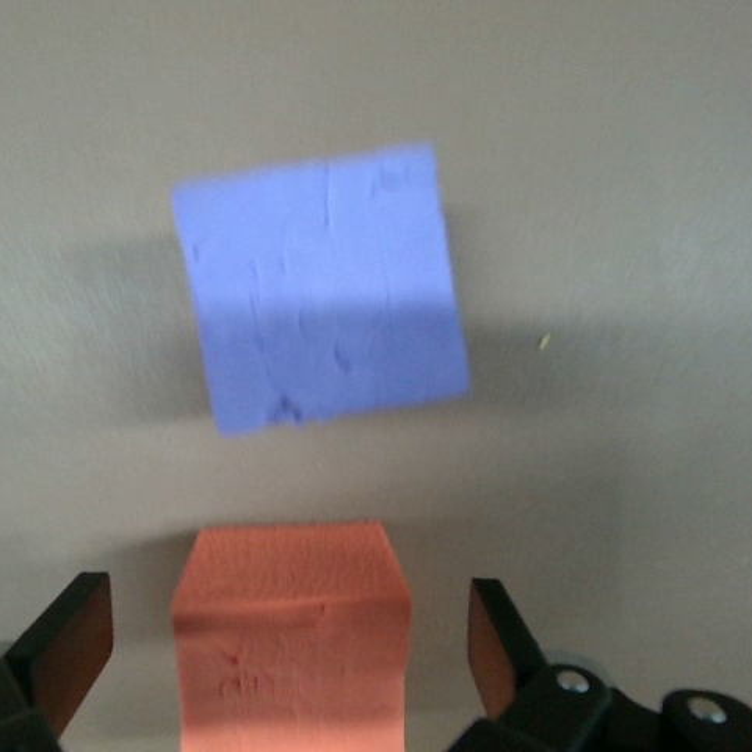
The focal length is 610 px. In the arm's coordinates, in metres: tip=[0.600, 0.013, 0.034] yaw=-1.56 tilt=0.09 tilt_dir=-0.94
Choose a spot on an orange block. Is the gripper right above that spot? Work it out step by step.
Orange block: pixel (290, 629)
Where the gripper would land: (291, 612)
Offset right in the image ≈ 0.000 m
Offset up in the image ≈ 0.003 m
Image right, in the arm's axes = (cos(yaw), sin(yaw)) = (cos(-1.56), sin(-1.56)) = (0.011, -1.000)
Image up, in the arm's axes = (-sin(yaw), cos(yaw)) = (1.000, 0.011)
Move = offset right * image right + offset up * image up = 0.000 * (0.011, -1.000) + 0.003 * (1.000, 0.011) = (0.003, 0.000) m
Target = tip + move = (0.600, 0.013) + (0.003, 0.000) = (0.603, 0.013) m
Length of the move = sqrt(0.003^2 + 0.000^2) = 0.003 m
Lined up (within 0.02 m)? 0.003 < 0.02, so yes
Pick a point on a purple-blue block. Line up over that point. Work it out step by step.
Purple-blue block: pixel (321, 285)
Where the gripper would land: (291, 612)
Offset right in the image ≈ 0.009 m
Offset up in the image ≈ 0.086 m
Image right, in the arm's axes = (cos(yaw), sin(yaw)) = (cos(-1.56), sin(-1.56)) = (0.011, -1.000)
Image up, in the arm's axes = (-sin(yaw), cos(yaw)) = (1.000, 0.011)
Move = offset right * image right + offset up * image up = 0.009 * (0.011, -1.000) + 0.086 * (1.000, 0.011) = (0.086, -0.008) m
Target = tip + move = (0.600, 0.013) + (0.086, -0.008) = (0.686, 0.005) m
Length of the move = sqrt(0.086^2 + (-0.008)^2) = 0.086 m
Lined up before moving (within 0.02 m)? 0.086 >= 0.02, so no
